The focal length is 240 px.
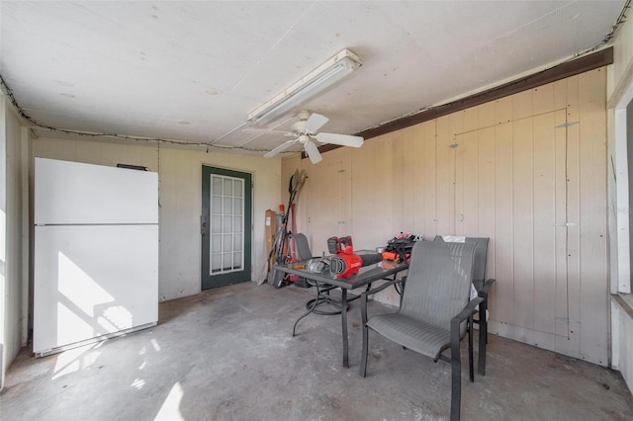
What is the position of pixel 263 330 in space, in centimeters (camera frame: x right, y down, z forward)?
(-61, 139, 279)

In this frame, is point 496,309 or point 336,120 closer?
point 496,309

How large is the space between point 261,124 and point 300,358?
2.76 m

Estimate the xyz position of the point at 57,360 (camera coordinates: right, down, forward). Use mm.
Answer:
(-2423, 1403, 2248)

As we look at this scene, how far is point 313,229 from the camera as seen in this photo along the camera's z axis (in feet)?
15.7

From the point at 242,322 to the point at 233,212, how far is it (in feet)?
7.86

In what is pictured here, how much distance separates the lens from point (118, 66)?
6.41 ft

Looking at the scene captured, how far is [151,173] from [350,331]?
299cm

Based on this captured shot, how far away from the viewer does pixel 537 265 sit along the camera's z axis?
2320 millimetres

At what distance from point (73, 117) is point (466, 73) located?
14.0 ft

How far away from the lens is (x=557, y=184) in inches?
87.5

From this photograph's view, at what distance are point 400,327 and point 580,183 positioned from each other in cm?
206

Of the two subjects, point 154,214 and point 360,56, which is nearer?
point 360,56

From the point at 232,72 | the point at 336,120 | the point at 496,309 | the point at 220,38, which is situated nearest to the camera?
the point at 220,38

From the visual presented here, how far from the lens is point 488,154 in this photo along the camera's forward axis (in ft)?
8.70

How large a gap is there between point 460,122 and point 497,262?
1650mm

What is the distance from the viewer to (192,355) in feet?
7.56

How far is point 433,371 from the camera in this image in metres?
2.02

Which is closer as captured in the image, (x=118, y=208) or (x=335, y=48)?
(x=335, y=48)

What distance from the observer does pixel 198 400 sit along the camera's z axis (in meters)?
1.72

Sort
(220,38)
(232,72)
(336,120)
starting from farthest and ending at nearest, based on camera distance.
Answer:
1. (336,120)
2. (232,72)
3. (220,38)

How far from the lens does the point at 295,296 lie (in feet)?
13.1

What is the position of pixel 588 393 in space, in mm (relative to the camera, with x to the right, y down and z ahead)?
(1947, 1311, 1715)
